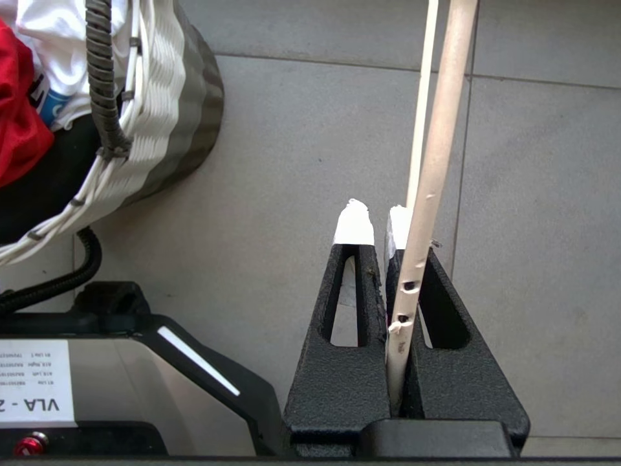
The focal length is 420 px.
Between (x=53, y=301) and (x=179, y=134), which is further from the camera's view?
(x=53, y=301)

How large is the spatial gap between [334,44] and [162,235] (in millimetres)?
394

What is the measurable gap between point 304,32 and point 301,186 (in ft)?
0.746

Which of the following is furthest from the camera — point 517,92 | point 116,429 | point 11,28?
point 517,92

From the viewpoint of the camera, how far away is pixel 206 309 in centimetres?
69.5

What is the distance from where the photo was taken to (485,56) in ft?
2.038

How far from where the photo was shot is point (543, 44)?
2.020 ft

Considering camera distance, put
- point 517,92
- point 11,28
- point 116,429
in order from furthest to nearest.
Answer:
point 517,92 > point 116,429 > point 11,28

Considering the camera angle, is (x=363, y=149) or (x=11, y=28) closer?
(x=11, y=28)

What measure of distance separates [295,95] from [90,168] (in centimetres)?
38.7

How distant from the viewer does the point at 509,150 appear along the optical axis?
25.44 inches

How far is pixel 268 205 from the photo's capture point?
2.195ft

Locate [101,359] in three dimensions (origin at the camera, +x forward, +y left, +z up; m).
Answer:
(0.442, 0.211, -0.128)

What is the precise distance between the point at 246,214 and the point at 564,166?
0.517 metres

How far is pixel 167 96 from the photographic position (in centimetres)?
37.2

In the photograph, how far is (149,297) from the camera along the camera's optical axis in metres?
0.691

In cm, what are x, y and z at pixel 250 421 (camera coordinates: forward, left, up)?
(47.4, 6.7, -21.0)

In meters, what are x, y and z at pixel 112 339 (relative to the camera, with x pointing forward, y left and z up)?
(0.440, 0.200, -0.107)

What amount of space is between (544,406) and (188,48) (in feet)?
2.580

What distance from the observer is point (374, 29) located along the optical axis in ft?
2.039

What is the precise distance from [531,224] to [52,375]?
681 mm

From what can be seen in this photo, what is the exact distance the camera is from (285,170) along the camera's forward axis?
660 millimetres

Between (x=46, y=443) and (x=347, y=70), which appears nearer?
(x=46, y=443)
